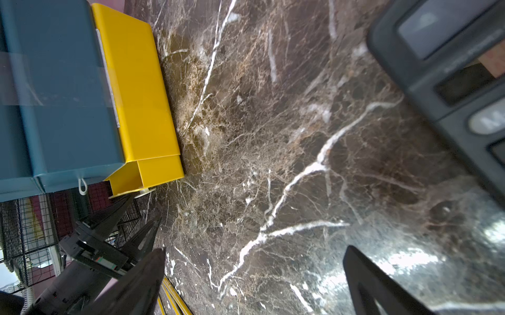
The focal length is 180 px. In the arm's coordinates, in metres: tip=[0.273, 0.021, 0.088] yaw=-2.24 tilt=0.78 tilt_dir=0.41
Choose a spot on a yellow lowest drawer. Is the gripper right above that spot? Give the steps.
Yellow lowest drawer: pixel (153, 166)
Where the gripper would land: (311, 210)
Gap right in the picture ≈ -0.206 m
Gap up in the picture ≈ 0.018 m
Picture right, in the arm's axes = (cos(yaw), sin(yaw)) = (cos(-2.24), sin(-2.24)) = (-0.620, -0.784)
Picture up, in the arm's axes = (-sin(yaw), cos(yaw)) = (0.784, -0.620)
Move = gap right × picture right + gap up × picture up = -0.206 × (-0.620, -0.784) + 0.018 × (0.784, -0.620) = (0.142, 0.150) m
Goal = tip + move = (0.273, 0.021) + (0.142, 0.150) = (0.415, 0.171) m
Distance to move = √(0.142² + 0.150²) = 0.207 m
Lined up (within 0.02 m)? 0.207 ≥ 0.02, so no
